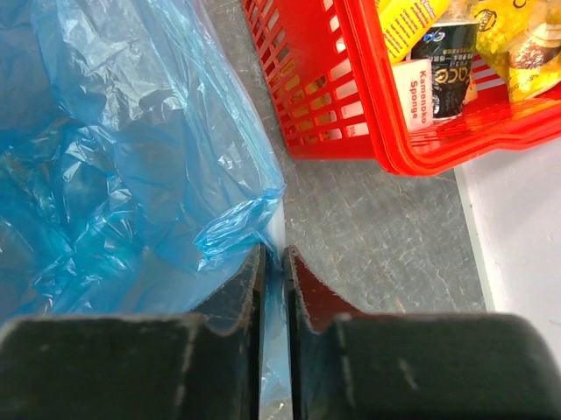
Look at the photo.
> How far off is the spot at pixel (440, 306) from whoever took this picture? Answer in inches.
21 inches
> Measure how much further back the spot at pixel (355, 207) is relative to the spot at pixel (46, 194). Answer in inches.
10 inches
> For this image, determine the depth of the spot at pixel (373, 274). Answer in inches.
19 inches
> The spot at pixel (373, 274) from the spot at pixel (429, 69), distance? Answer in inches.
11 inches
